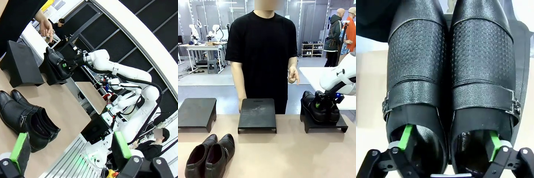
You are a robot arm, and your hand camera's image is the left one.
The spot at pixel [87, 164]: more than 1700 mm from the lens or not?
no
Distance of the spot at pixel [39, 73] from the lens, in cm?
Somewhere near 82.2 cm.
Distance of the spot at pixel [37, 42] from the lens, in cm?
It's roughly 151.5 cm from the lens.
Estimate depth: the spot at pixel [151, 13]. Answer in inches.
The spot at pixel [151, 13] sits about 146.6 in away.
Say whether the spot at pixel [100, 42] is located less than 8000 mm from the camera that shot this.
yes
